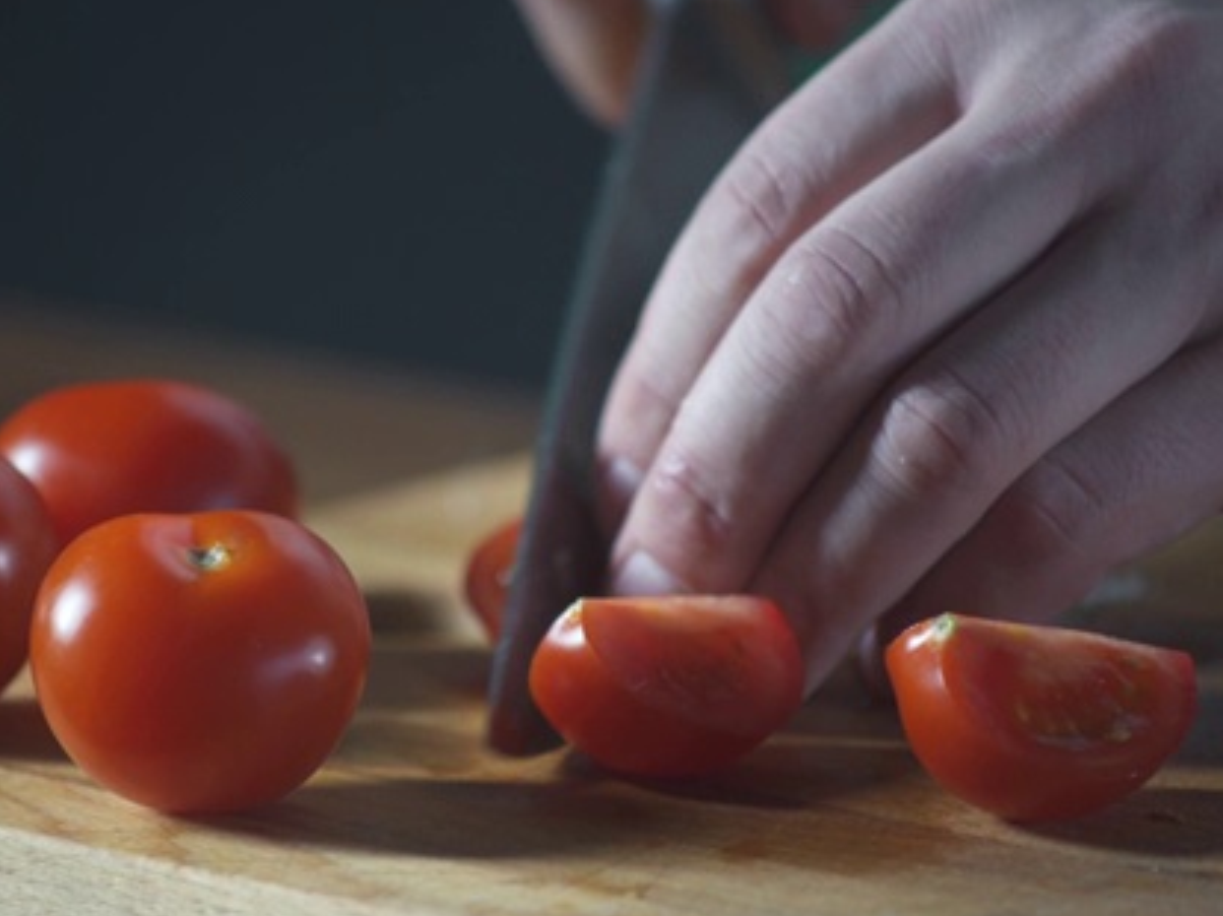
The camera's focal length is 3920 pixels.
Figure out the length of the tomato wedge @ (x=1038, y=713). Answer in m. 0.042
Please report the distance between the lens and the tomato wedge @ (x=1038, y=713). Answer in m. 0.560
